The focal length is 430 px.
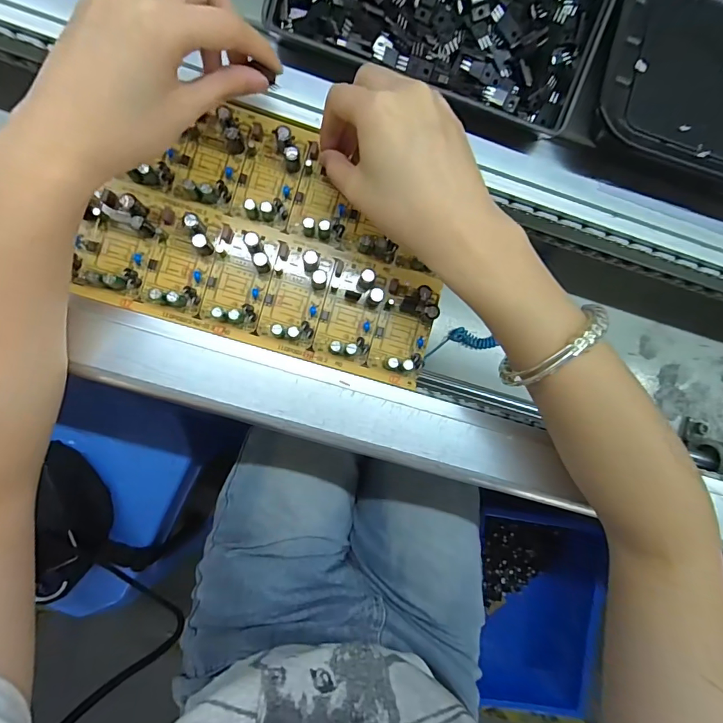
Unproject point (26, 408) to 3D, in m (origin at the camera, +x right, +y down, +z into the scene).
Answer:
(-0.192, 0.027, 0.249)

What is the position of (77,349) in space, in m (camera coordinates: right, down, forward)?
(-0.176, -0.007, 0.268)

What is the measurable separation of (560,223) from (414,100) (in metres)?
0.160

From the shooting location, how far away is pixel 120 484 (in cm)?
54.2

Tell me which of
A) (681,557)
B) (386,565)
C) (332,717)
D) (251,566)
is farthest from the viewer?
(386,565)

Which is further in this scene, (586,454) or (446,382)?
(446,382)

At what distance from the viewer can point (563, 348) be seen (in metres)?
0.218

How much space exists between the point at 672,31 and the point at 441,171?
247mm

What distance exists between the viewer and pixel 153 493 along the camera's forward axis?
1.796ft

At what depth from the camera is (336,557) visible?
0.505m

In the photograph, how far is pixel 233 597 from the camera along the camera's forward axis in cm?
42.7

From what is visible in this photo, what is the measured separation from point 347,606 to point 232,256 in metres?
0.361

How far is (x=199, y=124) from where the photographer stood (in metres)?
0.285

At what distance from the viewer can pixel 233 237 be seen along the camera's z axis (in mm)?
286

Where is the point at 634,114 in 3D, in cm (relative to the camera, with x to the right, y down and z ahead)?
(19.0, -17.1, 30.1)

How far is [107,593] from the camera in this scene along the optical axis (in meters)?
0.540

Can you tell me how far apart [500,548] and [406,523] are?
70.1cm

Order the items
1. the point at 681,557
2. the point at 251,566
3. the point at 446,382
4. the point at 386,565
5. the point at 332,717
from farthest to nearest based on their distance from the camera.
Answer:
the point at 386,565
the point at 251,566
the point at 446,382
the point at 332,717
the point at 681,557

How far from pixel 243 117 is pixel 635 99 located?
27.0 cm

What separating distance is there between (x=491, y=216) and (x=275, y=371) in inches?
6.18

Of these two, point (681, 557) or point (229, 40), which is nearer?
point (229, 40)

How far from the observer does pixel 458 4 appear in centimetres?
26.1
